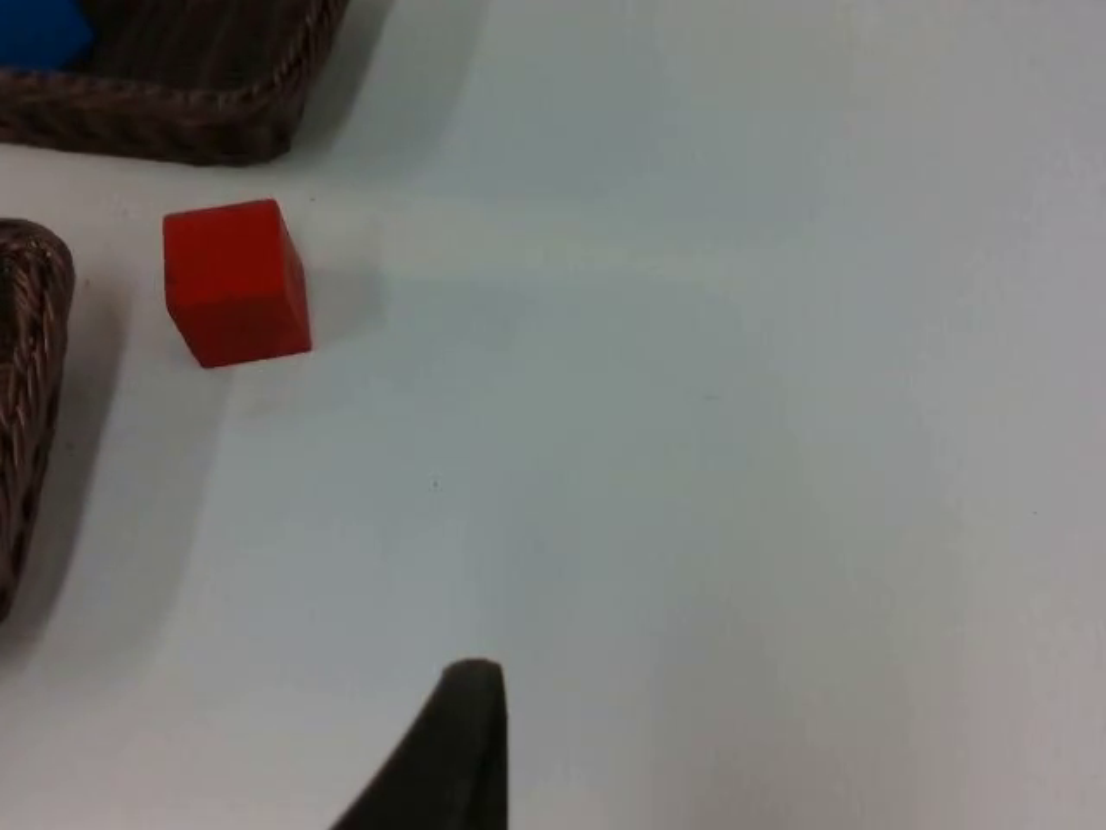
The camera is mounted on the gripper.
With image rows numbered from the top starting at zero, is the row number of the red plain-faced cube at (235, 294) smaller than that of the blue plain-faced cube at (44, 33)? no
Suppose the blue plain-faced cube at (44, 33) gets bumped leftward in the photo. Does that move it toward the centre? no
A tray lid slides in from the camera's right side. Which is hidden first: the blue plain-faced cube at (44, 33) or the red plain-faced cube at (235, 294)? the red plain-faced cube
